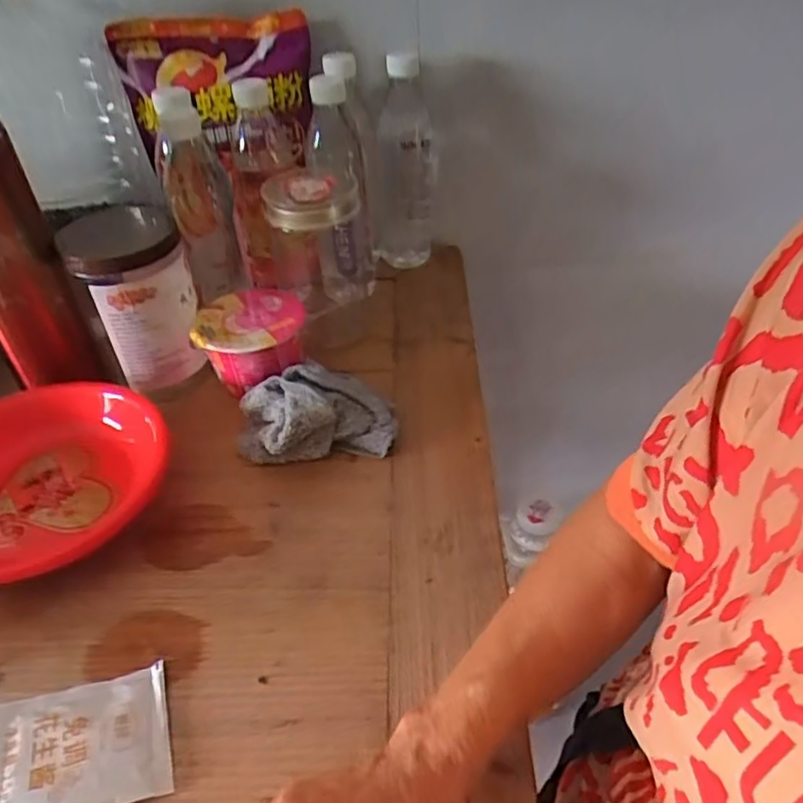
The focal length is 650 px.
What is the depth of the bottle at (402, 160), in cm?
71.3
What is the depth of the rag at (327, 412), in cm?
55.2
